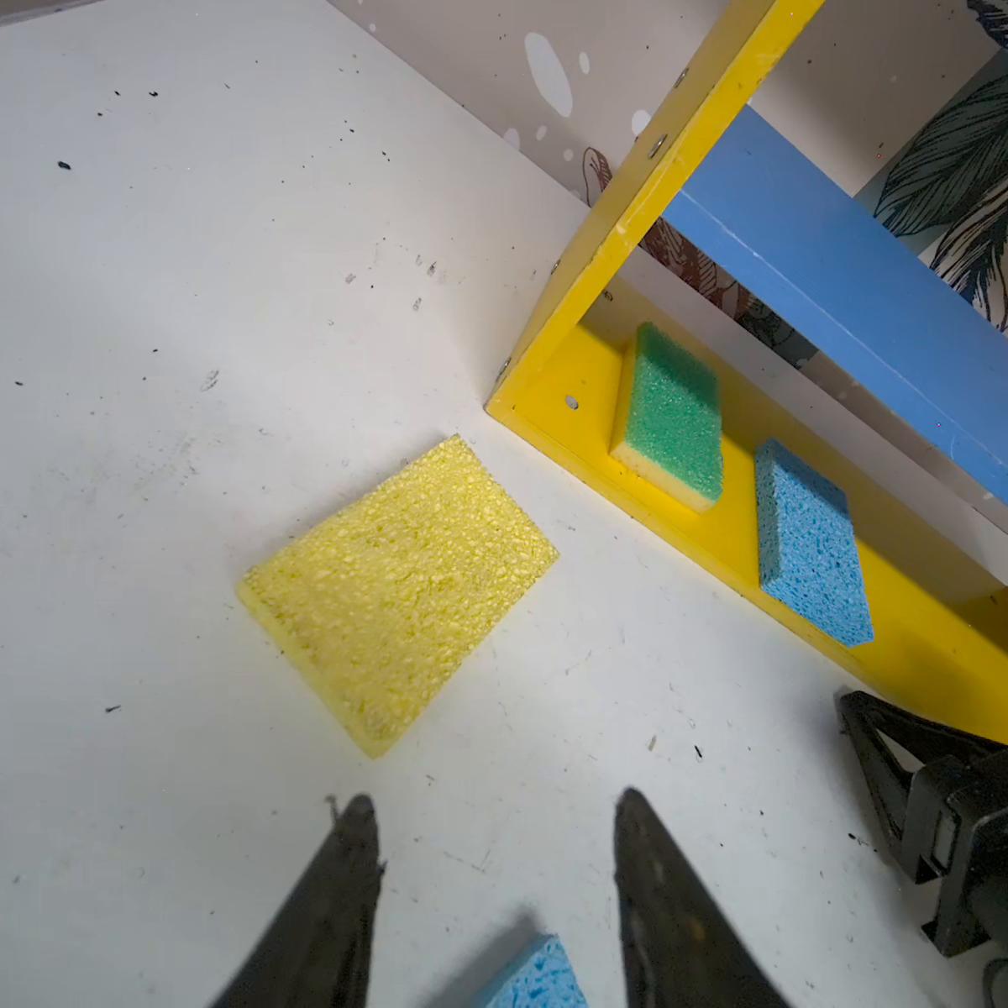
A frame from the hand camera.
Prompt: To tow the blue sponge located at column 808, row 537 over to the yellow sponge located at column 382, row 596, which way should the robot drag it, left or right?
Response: left

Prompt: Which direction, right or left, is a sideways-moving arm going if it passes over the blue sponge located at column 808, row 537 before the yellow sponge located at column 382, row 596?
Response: left

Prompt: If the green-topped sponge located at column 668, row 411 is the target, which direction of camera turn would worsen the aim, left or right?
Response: left

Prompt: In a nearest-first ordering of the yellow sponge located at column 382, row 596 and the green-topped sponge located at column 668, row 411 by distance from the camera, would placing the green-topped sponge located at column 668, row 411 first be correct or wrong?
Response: wrong

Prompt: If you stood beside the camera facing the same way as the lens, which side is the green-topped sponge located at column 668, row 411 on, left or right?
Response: right

